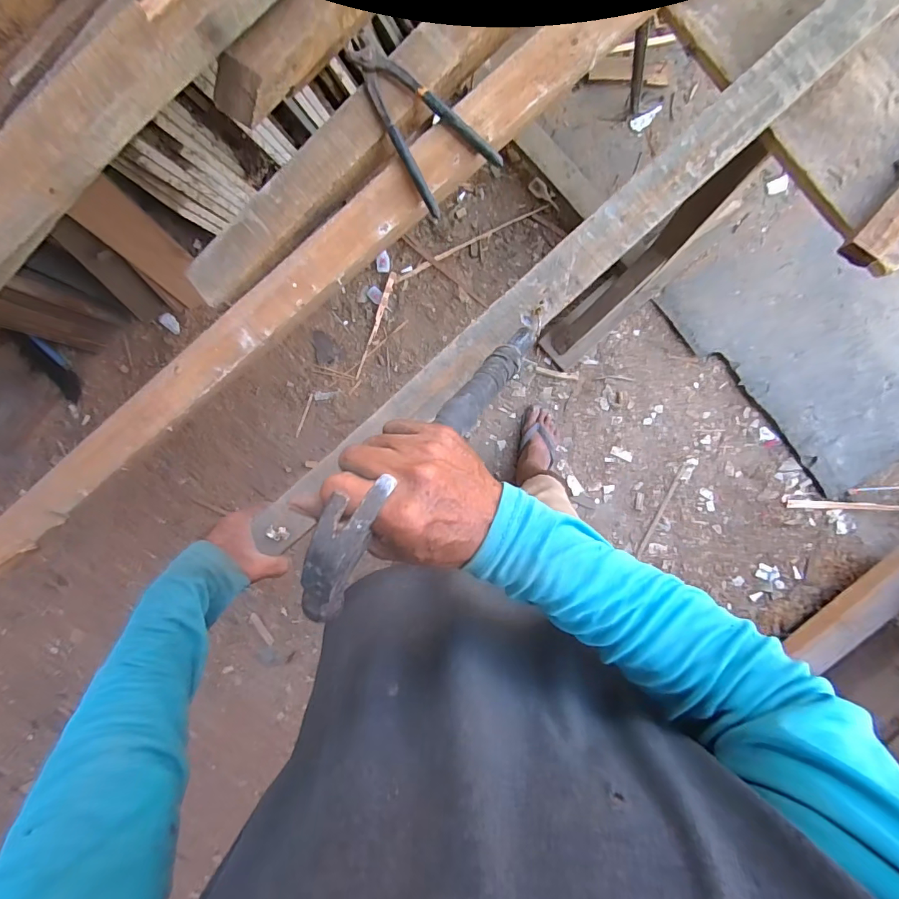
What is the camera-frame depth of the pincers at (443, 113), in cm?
50.4
